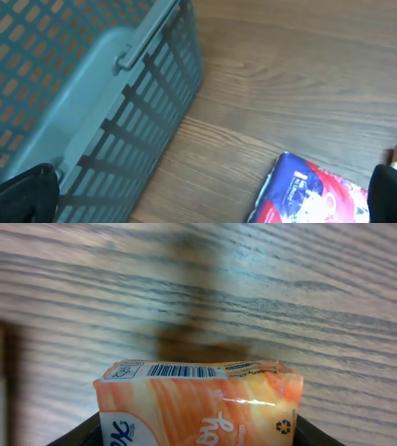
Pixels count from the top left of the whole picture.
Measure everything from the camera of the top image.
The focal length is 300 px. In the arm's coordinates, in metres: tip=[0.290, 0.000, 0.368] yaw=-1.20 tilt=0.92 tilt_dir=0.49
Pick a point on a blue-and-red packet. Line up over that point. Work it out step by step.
Blue-and-red packet: pixel (308, 204)
Going straight down, the gripper lands at: (246, 212)
Error right in the image: about 0.079 m
Error up in the image: about 0.008 m
Image right, in the arm's axes = (cos(yaw), sin(yaw)) = (cos(-1.20), sin(-1.20)) = (0.362, -0.932)
Image up, in the arm's axes = (-sin(yaw), cos(yaw)) = (0.932, 0.362)
Move = error right * image right + error up * image up = 0.079 * (0.362, -0.932) + 0.008 * (0.932, 0.362) = (0.036, -0.071) m
Target = tip + move = (0.290, 0.000) + (0.036, -0.071) = (0.326, -0.071) m
Length of the move = sqrt(0.036^2 + (-0.071)^2) = 0.080 m
Lined up before moving (within 0.02 m)? 0.080 >= 0.02, so no
